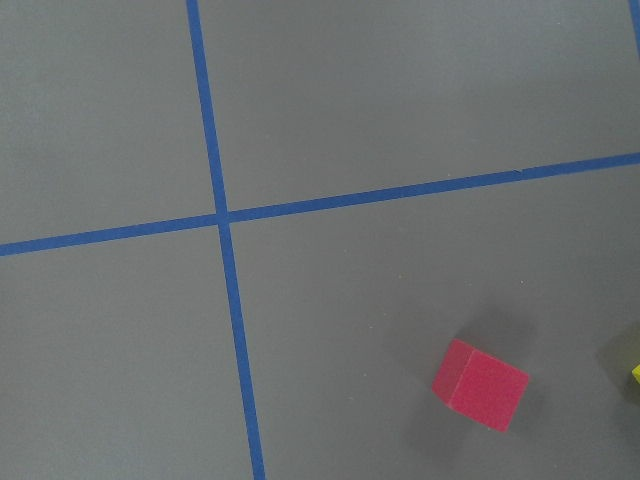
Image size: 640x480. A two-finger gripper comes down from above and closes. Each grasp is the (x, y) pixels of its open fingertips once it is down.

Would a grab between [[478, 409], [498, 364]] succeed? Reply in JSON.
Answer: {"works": false, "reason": "too_narrow"}

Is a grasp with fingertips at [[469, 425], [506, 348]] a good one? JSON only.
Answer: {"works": true}

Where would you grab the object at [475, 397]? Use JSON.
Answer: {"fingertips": [[467, 423], [488, 339]]}

